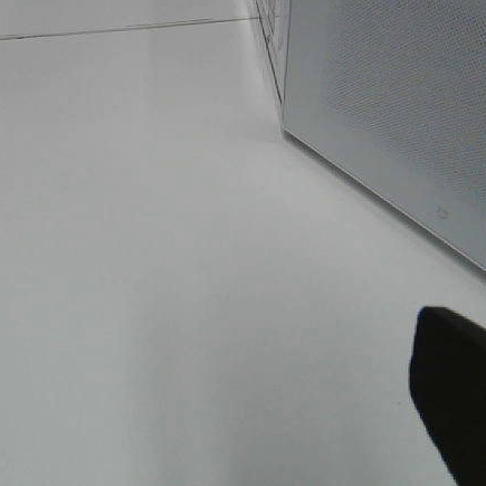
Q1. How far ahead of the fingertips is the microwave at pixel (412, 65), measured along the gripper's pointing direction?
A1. Approximately 265 mm.

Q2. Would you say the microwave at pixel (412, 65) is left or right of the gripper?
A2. My answer: right.

